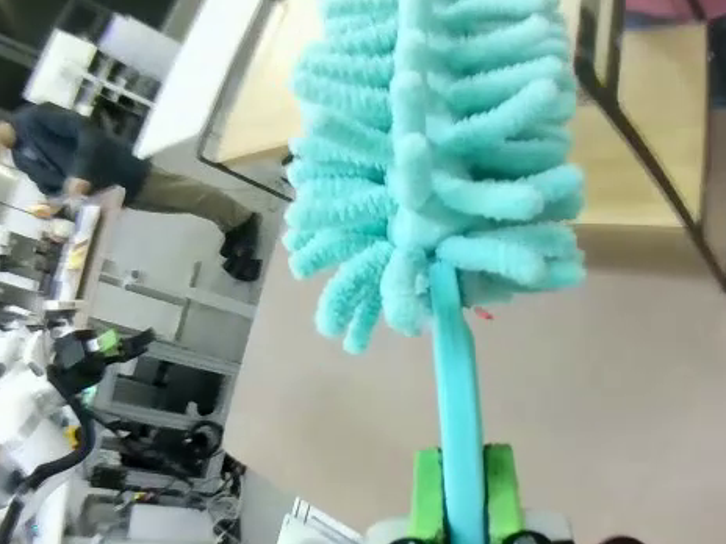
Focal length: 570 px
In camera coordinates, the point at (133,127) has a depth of 4376mm.
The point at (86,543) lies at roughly 1793mm from the camera.
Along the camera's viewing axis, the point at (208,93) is 1583mm out.
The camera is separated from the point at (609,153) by 423mm.
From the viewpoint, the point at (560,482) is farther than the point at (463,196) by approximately 391mm.
